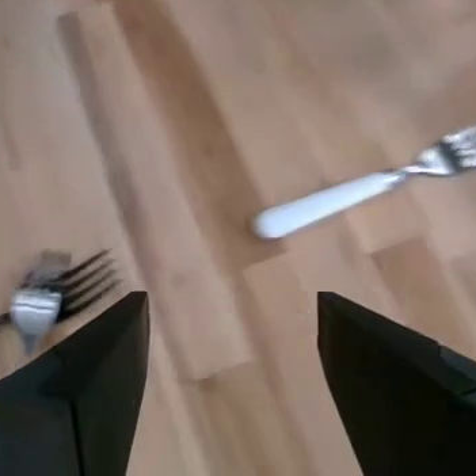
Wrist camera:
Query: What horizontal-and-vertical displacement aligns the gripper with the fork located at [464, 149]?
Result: right: 16.1 centimeters, then up: 0.7 centimeters
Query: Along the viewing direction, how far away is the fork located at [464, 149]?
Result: about 28.0 centimeters
